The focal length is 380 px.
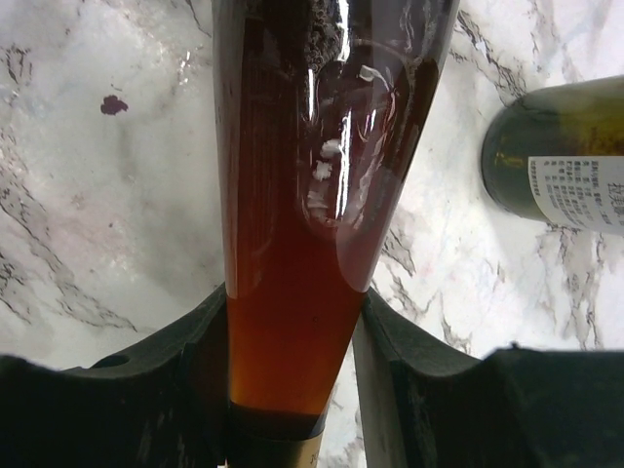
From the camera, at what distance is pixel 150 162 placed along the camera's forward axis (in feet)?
0.532

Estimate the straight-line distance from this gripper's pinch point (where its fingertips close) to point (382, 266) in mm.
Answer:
77

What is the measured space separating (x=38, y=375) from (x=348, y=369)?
0.639 feet

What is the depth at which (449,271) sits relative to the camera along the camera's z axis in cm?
22.9

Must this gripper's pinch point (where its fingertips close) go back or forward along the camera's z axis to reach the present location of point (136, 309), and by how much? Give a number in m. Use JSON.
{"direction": "forward", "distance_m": 0.023}

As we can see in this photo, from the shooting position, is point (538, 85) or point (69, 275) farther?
point (538, 85)

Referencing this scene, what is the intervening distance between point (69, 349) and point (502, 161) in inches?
8.99

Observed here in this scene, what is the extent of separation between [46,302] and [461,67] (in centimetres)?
23.1

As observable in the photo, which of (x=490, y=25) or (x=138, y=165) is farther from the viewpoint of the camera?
(x=490, y=25)

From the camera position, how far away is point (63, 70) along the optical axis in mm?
145

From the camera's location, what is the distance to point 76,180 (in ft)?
0.506

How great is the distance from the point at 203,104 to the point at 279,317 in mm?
106

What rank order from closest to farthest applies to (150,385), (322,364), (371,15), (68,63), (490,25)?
(150,385), (371,15), (322,364), (68,63), (490,25)

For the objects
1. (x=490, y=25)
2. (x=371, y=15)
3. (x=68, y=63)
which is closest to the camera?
(x=371, y=15)

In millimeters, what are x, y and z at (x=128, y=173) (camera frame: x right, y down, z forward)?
(-79, -27, 160)

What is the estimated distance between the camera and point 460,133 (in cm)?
21.3

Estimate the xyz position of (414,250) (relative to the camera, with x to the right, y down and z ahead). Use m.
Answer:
(0.057, 0.008, 0.218)

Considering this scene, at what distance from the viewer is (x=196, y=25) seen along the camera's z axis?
0.158 m

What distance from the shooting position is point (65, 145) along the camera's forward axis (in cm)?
15.1

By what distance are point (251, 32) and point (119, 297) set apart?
0.133 metres

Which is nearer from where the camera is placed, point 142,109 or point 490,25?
point 142,109

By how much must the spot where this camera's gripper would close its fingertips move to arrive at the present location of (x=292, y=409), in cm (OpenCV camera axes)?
(-0.1, 3.4, -3.2)

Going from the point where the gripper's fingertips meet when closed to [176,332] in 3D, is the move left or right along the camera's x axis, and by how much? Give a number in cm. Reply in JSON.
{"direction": "left", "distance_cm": 2.8}

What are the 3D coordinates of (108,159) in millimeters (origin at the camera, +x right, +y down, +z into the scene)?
(-85, -32, 157)

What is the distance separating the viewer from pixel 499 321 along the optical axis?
0.829 ft

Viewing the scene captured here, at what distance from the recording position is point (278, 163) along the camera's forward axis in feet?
0.300

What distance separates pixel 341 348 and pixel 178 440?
0.054 meters
